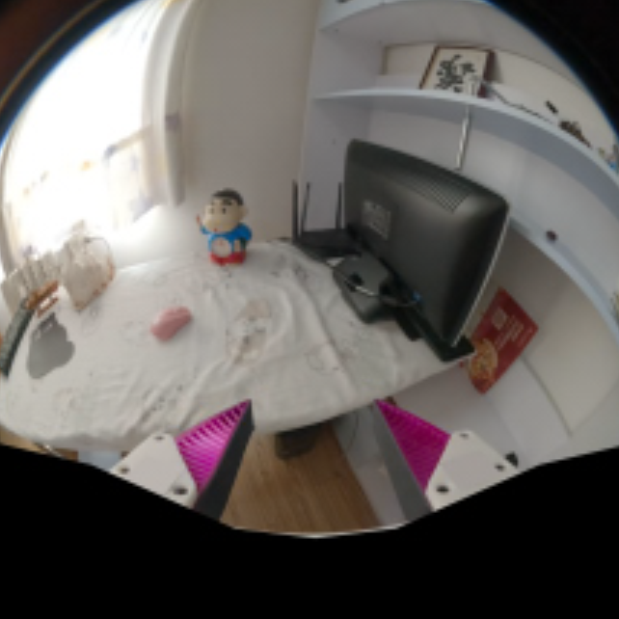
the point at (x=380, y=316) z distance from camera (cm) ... 61.1
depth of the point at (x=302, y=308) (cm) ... 63.6
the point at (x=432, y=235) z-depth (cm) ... 41.9
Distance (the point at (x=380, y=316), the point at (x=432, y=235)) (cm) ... 25.3
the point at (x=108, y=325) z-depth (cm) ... 50.9
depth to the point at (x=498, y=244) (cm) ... 32.0
